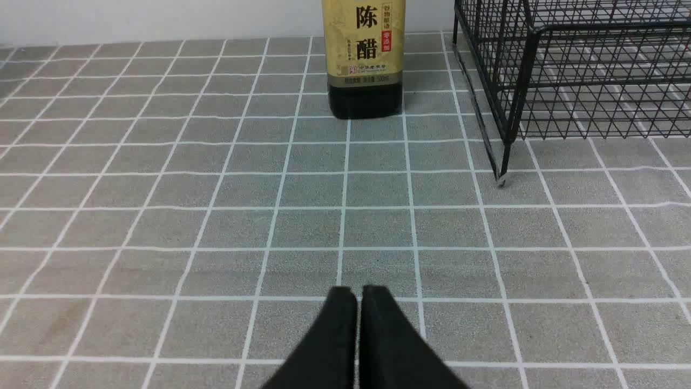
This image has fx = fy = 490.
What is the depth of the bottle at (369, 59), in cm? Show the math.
Physical size ≈ 6.1 cm
Edge pixels: (326, 59), (402, 59)
Size in the image = 402 − 326 = 76 px
Distance = focal length × physical size ÷ size in the image = 490 × 6.1 ÷ 76 = 39.3 cm
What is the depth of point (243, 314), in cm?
27.9
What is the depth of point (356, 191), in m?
0.35
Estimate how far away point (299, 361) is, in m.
0.08
